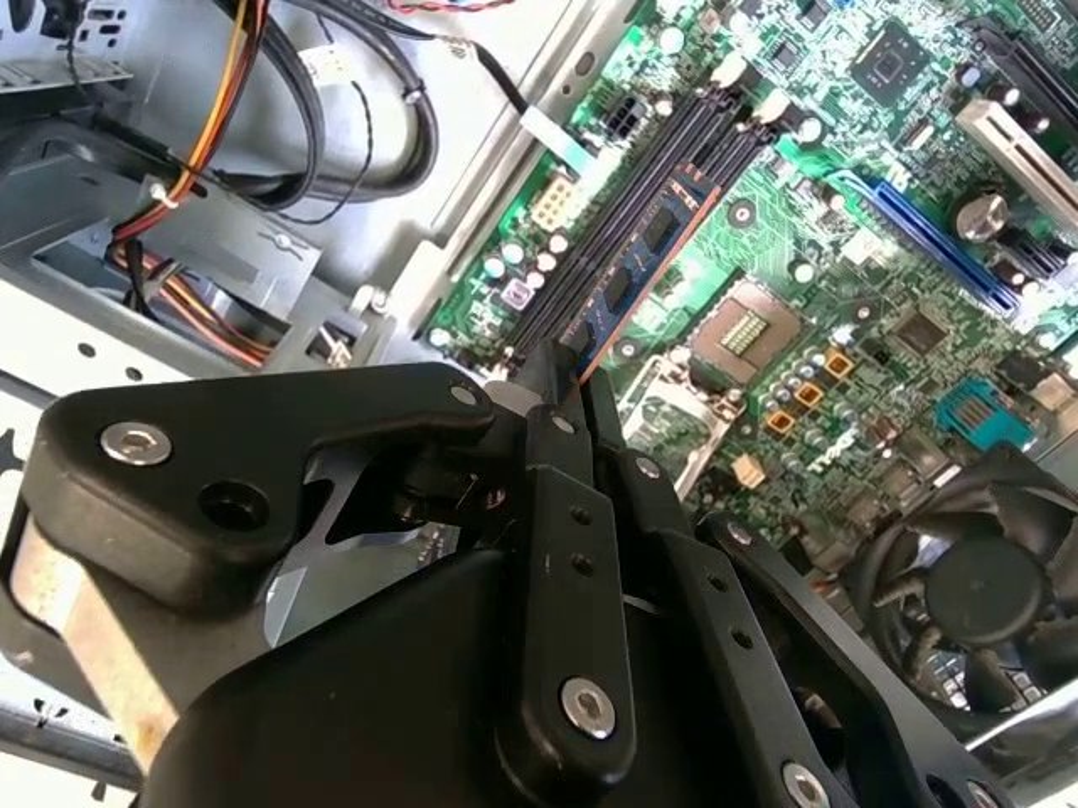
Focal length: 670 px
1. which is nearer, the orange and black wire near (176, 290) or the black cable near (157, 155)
Checking the orange and black wire near (176, 290) against the black cable near (157, 155), the one with less depth is the black cable.
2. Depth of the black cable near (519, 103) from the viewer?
The black cable near (519, 103) appears at a camera distance of 24.5 centimetres.
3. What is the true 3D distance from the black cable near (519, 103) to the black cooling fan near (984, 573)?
The black cable near (519, 103) and the black cooling fan near (984, 573) sit about 25.0 centimetres from each other.
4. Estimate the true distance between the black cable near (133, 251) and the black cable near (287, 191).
The segment joining the black cable near (133, 251) and the black cable near (287, 191) has a length of 5.9 centimetres.
